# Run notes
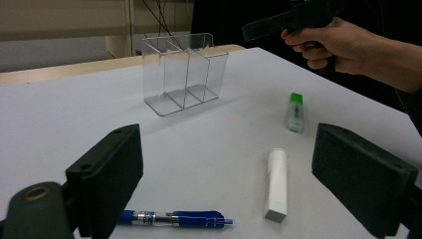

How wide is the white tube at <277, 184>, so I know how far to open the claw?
0.8 inches.
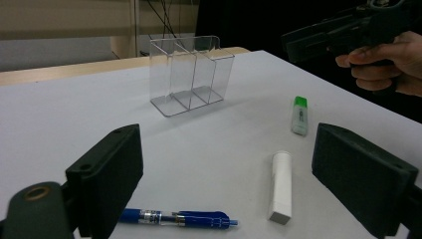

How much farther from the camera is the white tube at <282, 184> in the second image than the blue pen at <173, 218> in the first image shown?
1.5 inches.
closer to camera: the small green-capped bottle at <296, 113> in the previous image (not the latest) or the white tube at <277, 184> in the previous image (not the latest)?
The white tube.
